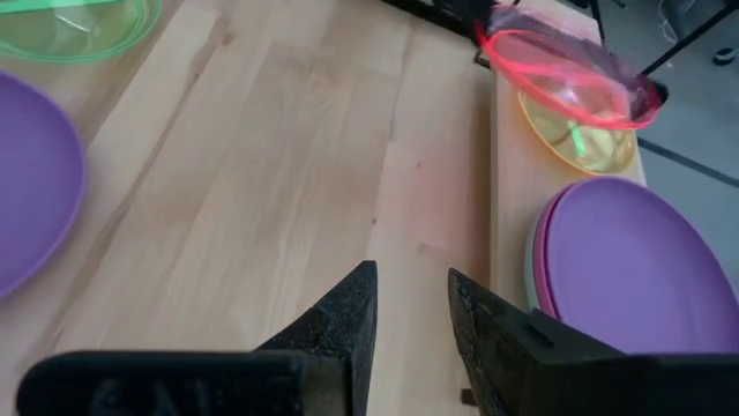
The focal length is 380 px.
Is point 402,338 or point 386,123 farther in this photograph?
point 386,123

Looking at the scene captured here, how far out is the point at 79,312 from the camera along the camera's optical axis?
239 millimetres

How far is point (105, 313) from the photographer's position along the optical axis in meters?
0.243

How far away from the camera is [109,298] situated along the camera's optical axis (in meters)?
0.247

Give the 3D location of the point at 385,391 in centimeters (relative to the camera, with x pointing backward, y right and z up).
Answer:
(-27.9, 1.1, -13.6)

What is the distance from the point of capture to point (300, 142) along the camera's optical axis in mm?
344

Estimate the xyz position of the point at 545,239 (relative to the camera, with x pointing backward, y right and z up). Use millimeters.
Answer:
(-273, 129, -22)

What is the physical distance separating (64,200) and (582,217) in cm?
38.2

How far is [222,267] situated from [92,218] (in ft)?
0.313

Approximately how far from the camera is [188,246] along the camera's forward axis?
276mm

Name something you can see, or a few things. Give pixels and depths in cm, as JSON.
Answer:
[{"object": "shelf", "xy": [515, 208], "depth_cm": 33.3}]

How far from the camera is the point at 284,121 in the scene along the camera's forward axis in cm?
34.6

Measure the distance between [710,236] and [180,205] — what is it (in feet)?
7.944

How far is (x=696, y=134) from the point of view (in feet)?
7.220

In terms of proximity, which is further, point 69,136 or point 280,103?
point 280,103

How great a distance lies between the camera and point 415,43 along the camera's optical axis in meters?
0.450

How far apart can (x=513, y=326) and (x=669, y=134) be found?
268.8cm

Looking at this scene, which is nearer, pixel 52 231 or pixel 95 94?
pixel 52 231
